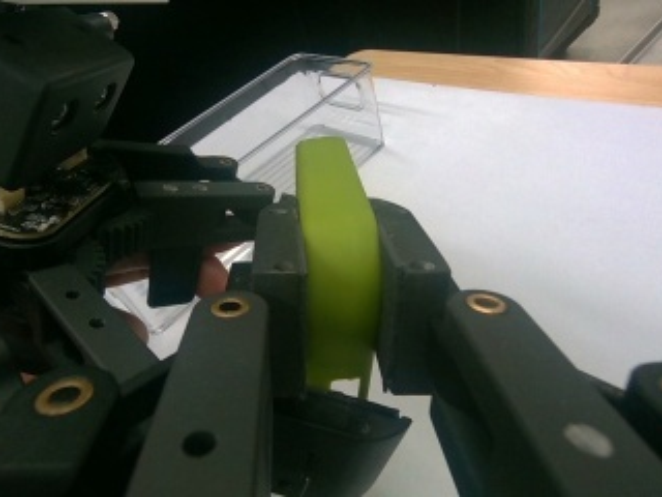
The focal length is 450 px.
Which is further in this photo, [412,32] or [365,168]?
[412,32]

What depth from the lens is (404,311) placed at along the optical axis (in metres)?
0.083

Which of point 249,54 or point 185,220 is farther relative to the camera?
point 249,54

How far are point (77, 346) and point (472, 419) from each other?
0.250 feet

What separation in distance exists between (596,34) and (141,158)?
231.7 centimetres

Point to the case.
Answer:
[296, 102]

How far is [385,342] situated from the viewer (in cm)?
9.0

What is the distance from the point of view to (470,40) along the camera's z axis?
4.678ft

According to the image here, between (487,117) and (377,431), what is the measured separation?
1.200 ft

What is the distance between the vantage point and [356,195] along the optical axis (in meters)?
0.108

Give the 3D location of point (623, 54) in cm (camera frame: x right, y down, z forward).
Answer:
(110.7, -73.5, 178.0)

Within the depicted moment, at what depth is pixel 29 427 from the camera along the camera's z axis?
0.170ft

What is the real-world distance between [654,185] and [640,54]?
186.9cm

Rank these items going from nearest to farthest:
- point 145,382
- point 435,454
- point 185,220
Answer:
point 145,382
point 185,220
point 435,454

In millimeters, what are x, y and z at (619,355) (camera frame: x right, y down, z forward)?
(135, 50, 220)

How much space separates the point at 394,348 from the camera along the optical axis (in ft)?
0.283

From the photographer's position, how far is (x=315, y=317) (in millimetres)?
94

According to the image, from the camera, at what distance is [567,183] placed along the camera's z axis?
1.024ft
